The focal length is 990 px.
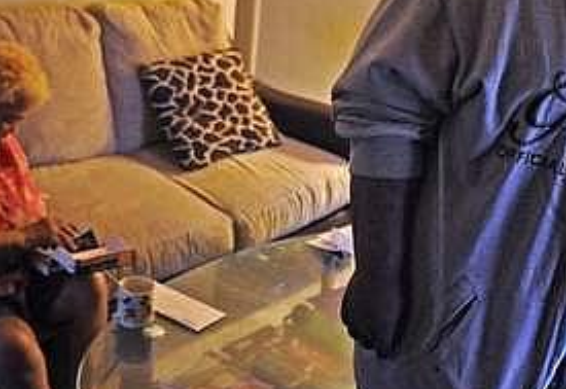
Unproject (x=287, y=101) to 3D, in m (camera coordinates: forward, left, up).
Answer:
(3.37, -0.01, 0.32)

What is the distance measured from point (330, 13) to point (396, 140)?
11.1 feet

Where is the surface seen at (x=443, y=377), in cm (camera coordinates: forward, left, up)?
(118, -19, -21)

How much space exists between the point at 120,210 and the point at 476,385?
1.56 metres

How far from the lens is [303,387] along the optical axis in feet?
6.33

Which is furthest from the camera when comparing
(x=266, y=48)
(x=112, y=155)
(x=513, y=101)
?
(x=266, y=48)

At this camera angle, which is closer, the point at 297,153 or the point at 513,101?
the point at 513,101

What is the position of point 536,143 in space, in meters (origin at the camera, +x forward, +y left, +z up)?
(1.10, -0.28, 0.06)

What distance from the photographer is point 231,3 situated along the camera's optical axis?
367 centimetres

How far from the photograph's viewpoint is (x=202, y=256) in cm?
260

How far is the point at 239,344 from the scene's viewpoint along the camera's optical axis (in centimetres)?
204

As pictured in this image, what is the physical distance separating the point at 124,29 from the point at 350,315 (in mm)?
2025

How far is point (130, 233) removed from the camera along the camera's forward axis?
2489mm

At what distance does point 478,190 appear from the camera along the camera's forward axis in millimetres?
1123

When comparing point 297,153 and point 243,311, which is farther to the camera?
point 297,153

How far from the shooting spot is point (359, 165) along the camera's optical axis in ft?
3.86

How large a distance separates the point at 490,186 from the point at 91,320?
4.30 feet

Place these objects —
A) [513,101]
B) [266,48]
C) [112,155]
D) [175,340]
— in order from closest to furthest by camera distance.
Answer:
[513,101] → [175,340] → [112,155] → [266,48]

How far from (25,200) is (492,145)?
4.39 feet

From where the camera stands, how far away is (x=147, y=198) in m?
2.67

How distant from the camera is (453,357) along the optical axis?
1.17 metres

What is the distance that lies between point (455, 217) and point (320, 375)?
904 mm

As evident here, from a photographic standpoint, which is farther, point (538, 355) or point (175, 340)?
point (175, 340)
